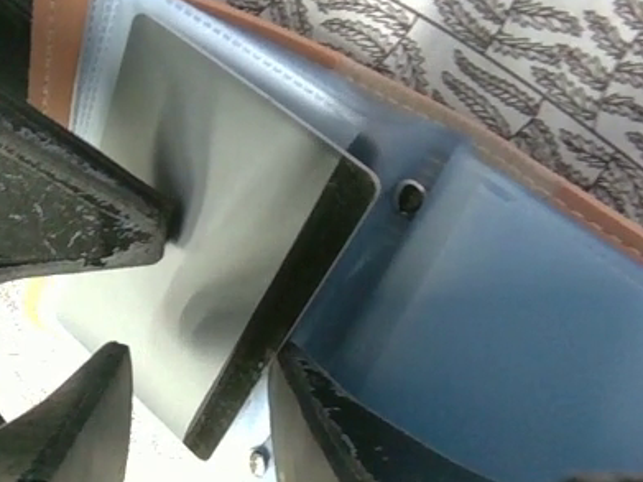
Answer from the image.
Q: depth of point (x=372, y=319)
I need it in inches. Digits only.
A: 4.8
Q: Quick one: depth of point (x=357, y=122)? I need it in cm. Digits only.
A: 11.5
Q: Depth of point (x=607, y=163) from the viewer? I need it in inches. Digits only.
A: 4.5
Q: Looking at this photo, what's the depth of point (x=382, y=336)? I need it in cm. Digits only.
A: 12.2
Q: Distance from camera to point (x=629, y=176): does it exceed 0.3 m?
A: no
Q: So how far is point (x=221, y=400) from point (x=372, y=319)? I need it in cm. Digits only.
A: 4.4
